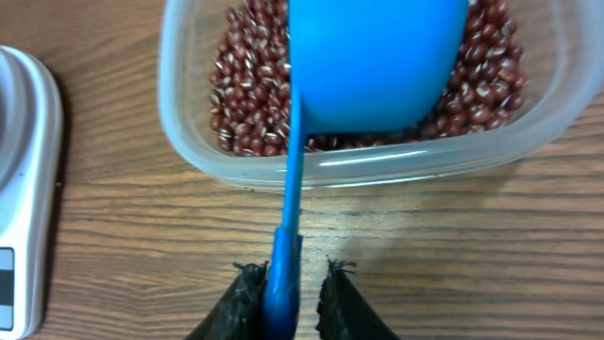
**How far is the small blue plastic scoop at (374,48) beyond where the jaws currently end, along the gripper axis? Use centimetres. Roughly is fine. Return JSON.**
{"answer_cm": 2}

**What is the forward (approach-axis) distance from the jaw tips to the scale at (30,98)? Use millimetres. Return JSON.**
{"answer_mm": 150}

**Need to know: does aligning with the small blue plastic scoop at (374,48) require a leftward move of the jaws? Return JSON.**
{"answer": false}

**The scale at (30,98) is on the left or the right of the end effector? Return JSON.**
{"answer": "left"}

